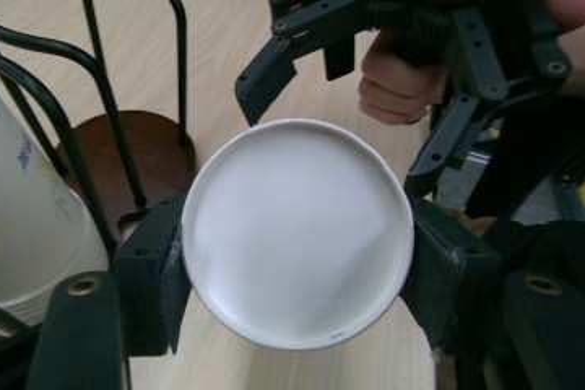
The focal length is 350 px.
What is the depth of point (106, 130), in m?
0.285
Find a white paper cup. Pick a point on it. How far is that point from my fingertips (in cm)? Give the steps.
Where the fingertips would meet: pixel (287, 218), depth ≈ 11.4 cm
White paper cup: pixel (298, 234), depth ≈ 8.4 cm
Ahead = object depth - fingertip depth = 8.4 - 11.4 = -3.0 cm
Right of the fingertips ≈ 0.0 cm
Down from the fingertips ≈ 0.2 cm
Distance = √(ahead² + right² + down²) = √((-3.0)² + 0.0² + 0.2²) = 3.0 cm
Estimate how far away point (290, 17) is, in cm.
16.7
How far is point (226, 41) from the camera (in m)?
0.404
